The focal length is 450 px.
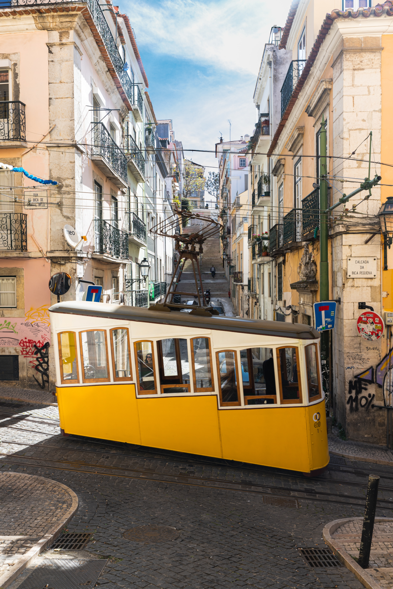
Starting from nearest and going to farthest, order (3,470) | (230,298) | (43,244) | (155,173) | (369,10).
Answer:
(3,470)
(369,10)
(43,244)
(155,173)
(230,298)

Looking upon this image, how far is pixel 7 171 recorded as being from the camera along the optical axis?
42.6 ft

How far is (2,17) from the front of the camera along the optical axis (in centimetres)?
1257

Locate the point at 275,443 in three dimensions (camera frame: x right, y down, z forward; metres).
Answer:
(1.24, 2.36, 7.05)

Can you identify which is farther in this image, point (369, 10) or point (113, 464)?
point (369, 10)

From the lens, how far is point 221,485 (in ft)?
22.6

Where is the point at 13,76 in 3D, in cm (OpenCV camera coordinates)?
(-523, -625, 1278)

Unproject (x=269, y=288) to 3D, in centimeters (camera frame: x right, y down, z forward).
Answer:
(351, -29, 2142)

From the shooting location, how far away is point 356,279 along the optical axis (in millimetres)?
9617

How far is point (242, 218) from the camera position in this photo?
34781 mm

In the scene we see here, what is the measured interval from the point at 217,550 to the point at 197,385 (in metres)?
2.68

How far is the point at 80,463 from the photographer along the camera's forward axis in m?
7.47

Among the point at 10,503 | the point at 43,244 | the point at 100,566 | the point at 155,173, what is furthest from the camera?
the point at 155,173

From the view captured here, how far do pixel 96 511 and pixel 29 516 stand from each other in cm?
84

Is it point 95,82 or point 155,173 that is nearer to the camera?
point 95,82

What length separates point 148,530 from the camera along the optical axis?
5387 millimetres

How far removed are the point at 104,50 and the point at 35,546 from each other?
14.6m

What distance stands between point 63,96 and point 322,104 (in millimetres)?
7105

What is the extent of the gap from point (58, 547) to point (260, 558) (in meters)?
2.24

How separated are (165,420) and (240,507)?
6.25 feet

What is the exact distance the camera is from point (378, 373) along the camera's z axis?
9.60m

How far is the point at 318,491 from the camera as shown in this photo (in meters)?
6.86

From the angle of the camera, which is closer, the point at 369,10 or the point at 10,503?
the point at 10,503
